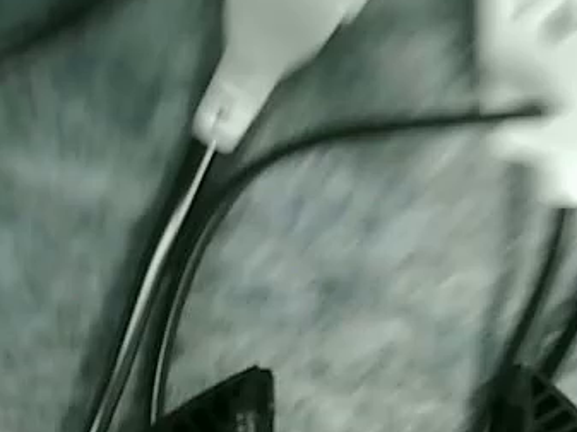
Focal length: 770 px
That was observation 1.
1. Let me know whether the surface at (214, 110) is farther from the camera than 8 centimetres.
yes
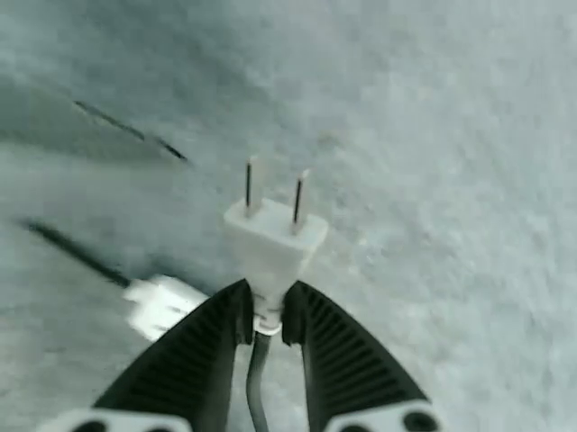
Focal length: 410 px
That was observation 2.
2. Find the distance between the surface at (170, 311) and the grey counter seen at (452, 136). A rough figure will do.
18 centimetres
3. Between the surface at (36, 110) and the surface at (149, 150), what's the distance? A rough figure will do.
6 centimetres
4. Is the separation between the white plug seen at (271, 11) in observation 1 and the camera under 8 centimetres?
no
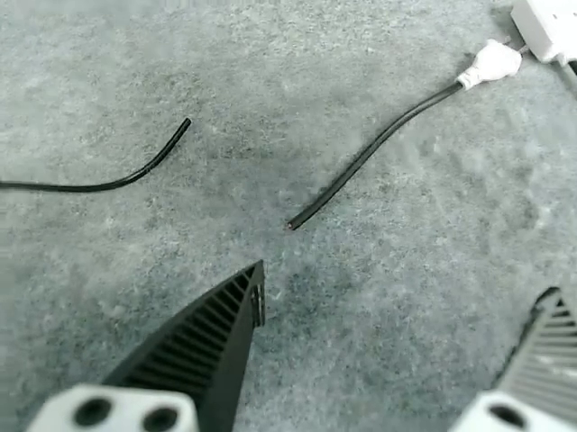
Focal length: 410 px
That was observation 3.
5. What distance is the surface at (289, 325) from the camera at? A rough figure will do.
19 centimetres
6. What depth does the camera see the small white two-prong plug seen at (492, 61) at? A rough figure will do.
24 centimetres
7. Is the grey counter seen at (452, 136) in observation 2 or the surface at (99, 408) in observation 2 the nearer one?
the surface at (99, 408) in observation 2
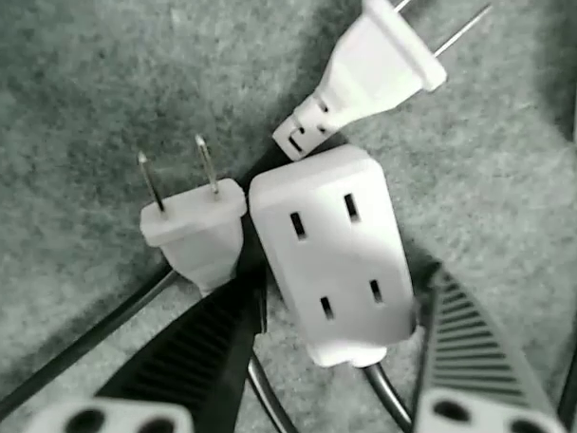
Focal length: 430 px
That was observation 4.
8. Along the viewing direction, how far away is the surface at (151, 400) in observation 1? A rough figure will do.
17 centimetres
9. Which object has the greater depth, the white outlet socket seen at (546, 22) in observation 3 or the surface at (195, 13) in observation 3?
the surface at (195, 13) in observation 3
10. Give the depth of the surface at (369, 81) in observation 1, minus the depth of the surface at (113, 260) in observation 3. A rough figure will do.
-7 centimetres
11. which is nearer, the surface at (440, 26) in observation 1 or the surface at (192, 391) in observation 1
the surface at (440, 26) in observation 1
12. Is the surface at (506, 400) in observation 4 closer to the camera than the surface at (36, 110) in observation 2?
yes
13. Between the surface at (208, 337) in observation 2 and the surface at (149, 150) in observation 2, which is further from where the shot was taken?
the surface at (149, 150) in observation 2
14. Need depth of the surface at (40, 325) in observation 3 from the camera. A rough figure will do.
20 centimetres
